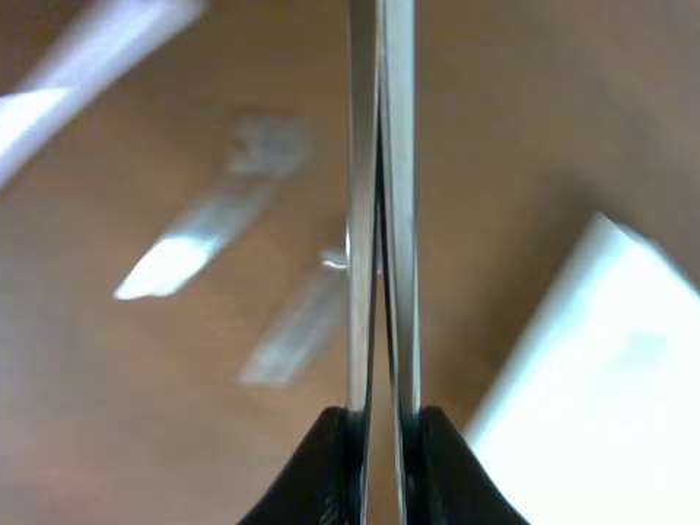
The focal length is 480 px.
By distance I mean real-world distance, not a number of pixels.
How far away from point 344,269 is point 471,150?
128 mm

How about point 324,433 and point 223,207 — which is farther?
point 223,207

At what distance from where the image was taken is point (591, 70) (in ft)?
1.202

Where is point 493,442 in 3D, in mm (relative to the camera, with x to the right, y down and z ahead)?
(100, 125, 321)

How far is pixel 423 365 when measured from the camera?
0.316m

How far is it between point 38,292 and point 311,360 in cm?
15.8

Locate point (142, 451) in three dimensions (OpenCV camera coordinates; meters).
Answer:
(-0.118, 0.108, 0.279)

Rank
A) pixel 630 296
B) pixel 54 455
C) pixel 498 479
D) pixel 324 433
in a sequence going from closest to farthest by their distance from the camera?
pixel 324 433 → pixel 54 455 → pixel 498 479 → pixel 630 296

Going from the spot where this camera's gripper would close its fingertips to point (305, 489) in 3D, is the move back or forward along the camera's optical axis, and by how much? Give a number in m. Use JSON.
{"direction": "back", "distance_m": 0.032}

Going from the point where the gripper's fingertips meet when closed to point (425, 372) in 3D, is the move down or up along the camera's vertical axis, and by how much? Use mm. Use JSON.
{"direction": "down", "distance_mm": 40}

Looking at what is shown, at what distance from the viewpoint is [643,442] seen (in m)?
0.344

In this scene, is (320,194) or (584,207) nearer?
(320,194)

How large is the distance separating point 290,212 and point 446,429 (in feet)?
0.797

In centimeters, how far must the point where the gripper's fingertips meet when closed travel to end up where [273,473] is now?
22.5

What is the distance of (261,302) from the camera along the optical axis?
0.300 meters

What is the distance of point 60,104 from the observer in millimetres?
288

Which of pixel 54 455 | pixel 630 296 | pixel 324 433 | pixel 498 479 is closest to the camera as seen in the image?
pixel 324 433

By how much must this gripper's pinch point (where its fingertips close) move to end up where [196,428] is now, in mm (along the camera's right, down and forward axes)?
(-97, 64, 191)

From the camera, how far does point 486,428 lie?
0.320m

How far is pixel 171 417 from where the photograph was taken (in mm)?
284

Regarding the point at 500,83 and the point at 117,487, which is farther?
the point at 500,83

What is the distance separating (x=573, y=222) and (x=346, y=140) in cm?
18.4

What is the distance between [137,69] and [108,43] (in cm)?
2.1

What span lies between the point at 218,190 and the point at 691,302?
343 mm

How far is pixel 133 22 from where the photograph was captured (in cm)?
29.9

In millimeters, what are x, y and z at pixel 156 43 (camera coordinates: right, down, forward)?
(-119, -136, 302)

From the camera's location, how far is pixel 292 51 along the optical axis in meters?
0.318
